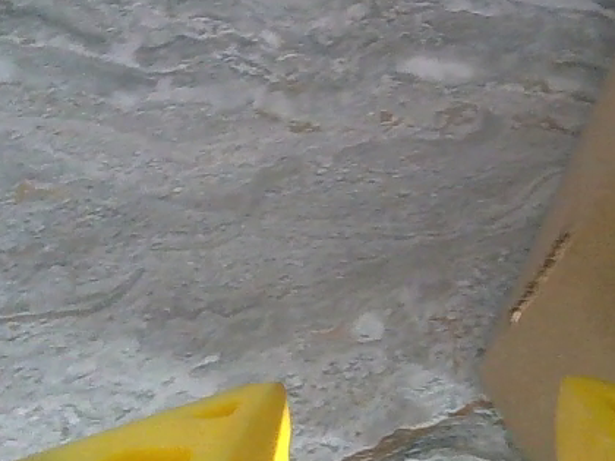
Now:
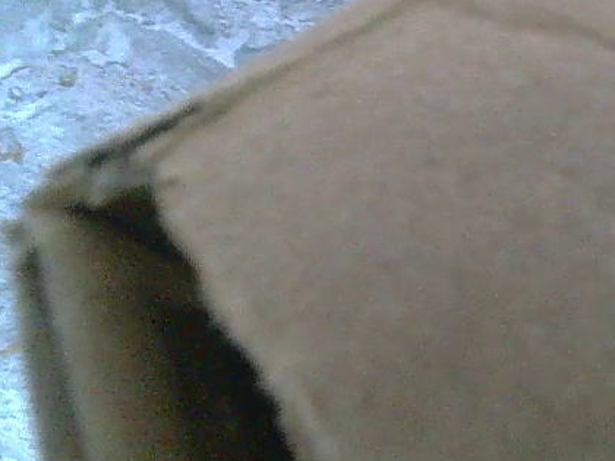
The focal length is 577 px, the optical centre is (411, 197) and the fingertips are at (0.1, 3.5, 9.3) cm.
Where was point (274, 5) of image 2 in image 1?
[159, 8]
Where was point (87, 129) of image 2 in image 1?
out of view
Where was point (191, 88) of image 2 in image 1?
[97, 93]
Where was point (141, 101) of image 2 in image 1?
[48, 113]
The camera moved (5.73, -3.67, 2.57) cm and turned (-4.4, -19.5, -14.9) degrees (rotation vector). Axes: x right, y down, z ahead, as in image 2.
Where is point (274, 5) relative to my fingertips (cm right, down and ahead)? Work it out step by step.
Same point in image 1: (159, 8)
Lens distortion: small
With the camera's turn undone = (159, 8) rotated by (4.4, 19.5, 14.9) degrees = (422, -59)
Disparity in x = 422 - 274 = 148 px
Pixels from centre = 422 - 411 = 11 px
Depth = (focal length × move right - pixels from centre × move ahead) / disparity = (577 × 5.73 - 11 × 2.57) / 148 = (3306.21 - 28.27) / 148 = 3277.94 / 148 = 22.1 cm
Right of the camera = (x - centre x) × depth / focal length = (274 - 411) × 22.1 / 577 = -5.2 cm
Down from the camera = (y - centre y) × depth / focal length = (5 - 197) × 22.1 / 577 = -7.4 cm
From the fingertips = (right, down, depth) - fingertips = (-5.2, -7.4, 22.1) - (0.1, 3.5, 9.3) = (-5.3, -10.9, 12.8) cm
Would closing now pinch that exact spot? no
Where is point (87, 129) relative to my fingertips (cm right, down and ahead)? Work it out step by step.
Same point in image 1: out of view, so can't triangulate
Estimated depth ≈ 21.1 cm
Right of the camera ≈ -12.0 cm
Down from the camera ≈ -2.5 cm
From the fingertips = (right, down, depth) - fingertips = (-12.0, -2.5, 21.1) - (0.1, 3.5, 9.3) = (-12.1, -6.0, 11.8) cm
Would closing now pinch that exact spot? no
